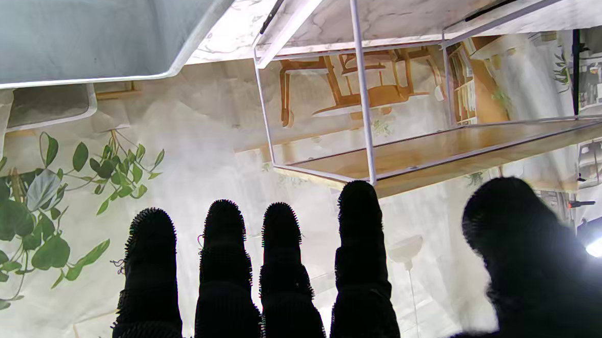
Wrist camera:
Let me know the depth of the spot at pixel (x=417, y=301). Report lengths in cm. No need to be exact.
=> The camera is 87 cm from the spot at pixel (x=417, y=301).
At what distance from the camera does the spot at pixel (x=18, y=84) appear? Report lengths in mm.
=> Roughly 164 mm from the viewpoint.
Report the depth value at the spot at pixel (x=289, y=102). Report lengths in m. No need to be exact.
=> Maybe 0.73 m.
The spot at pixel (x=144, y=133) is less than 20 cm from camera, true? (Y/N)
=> N
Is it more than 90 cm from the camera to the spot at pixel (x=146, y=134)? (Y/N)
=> N
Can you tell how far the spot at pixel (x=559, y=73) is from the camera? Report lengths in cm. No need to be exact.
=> Approximately 124 cm.
